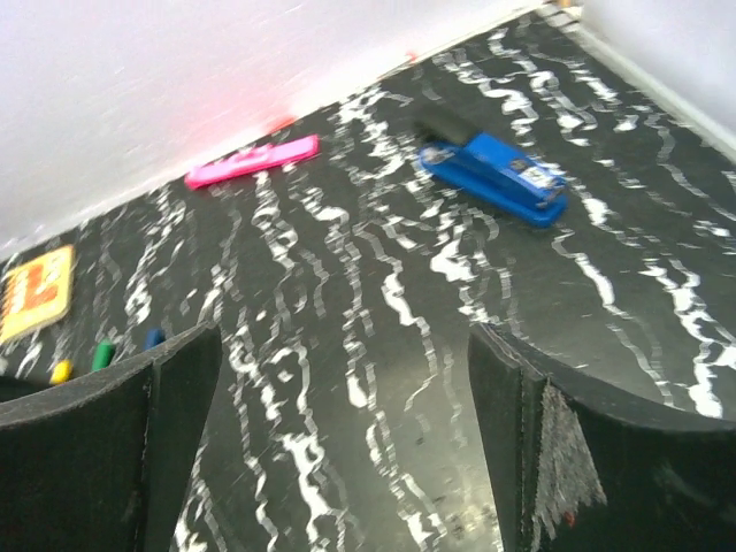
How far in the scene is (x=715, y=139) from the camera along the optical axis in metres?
0.367

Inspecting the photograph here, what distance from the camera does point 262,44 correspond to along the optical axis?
505mm

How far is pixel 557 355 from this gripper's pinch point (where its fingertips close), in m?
0.216

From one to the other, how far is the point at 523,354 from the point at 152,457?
0.288ft

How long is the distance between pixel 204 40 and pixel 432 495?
1.623 feet

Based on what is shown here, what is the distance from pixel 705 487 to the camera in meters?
0.055

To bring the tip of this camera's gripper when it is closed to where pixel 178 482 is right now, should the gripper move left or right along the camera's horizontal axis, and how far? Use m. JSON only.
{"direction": "left", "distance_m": 0.039}

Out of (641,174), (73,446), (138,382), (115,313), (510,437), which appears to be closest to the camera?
(73,446)

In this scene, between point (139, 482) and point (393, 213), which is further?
point (393, 213)

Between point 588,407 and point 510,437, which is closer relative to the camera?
point 588,407

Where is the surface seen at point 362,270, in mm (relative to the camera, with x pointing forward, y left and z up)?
(401, 5, 8)

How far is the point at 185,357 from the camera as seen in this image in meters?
0.114

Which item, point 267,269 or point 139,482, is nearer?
point 139,482

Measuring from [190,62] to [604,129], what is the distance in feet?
1.424

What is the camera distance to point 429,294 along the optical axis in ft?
1.206

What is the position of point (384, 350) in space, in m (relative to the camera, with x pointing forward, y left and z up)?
(0.353, -0.012, -0.054)

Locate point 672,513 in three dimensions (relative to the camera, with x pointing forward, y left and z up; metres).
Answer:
(0.060, -0.041, -0.031)

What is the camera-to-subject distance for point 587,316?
0.321m

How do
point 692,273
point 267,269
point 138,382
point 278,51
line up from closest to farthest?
point 138,382 → point 692,273 → point 267,269 → point 278,51

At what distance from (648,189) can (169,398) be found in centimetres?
38.7

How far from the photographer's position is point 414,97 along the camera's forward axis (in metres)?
0.511

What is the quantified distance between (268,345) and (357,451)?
0.122 meters

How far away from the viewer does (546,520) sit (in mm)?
91

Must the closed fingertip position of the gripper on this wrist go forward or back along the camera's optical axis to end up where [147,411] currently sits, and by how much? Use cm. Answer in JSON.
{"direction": "back", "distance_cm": 5.7}

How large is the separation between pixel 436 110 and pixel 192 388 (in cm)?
35.0

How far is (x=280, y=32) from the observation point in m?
0.502

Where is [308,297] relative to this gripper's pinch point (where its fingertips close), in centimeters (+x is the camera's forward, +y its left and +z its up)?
(25.3, 4.5, 0.2)
